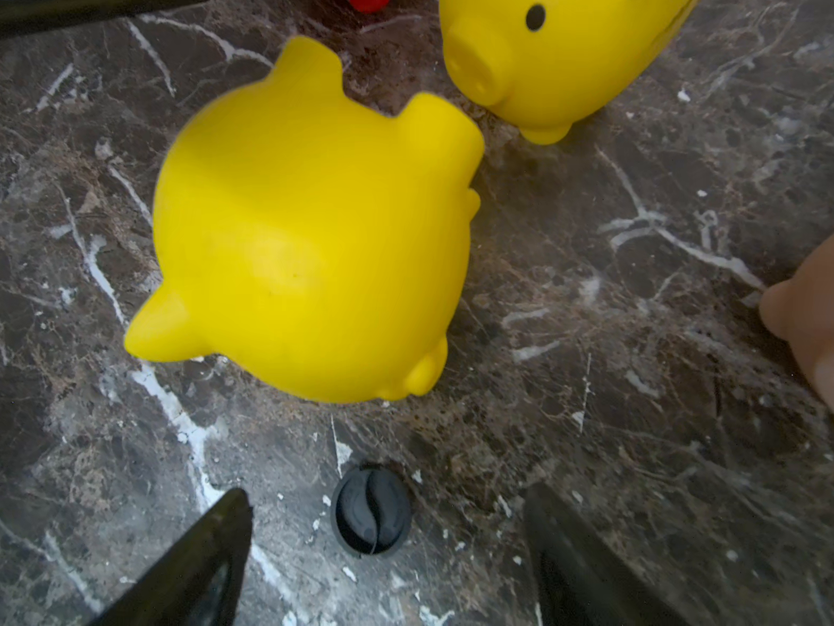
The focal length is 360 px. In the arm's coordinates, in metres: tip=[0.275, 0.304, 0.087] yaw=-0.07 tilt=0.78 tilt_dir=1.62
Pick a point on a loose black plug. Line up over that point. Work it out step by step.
Loose black plug: pixel (371, 509)
Where the gripper would land: (406, 474)
Gap right in the image ≈ -0.016 m
Gap up in the image ≈ -0.014 m
Image right, in the arm's axes = (cos(yaw), sin(yaw)) = (cos(-0.07), sin(-0.07)) = (0.998, -0.070)
Image up, in the arm's axes = (-sin(yaw), cos(yaw)) = (0.070, 0.998)
Move = gap right * image right + gap up * image up = -0.016 * (0.998, -0.070) + (-0.014) * (0.070, 0.998) = (-0.017, -0.013) m
New position = tip + move = (0.275, 0.304) + (-0.017, -0.013) = (0.258, 0.291) m
Length of the move = sqrt((-0.017)^2 + (-0.013)^2) = 0.021 m
Lined up before the move (within 0.02 m)? 0.021 >= 0.02, so no
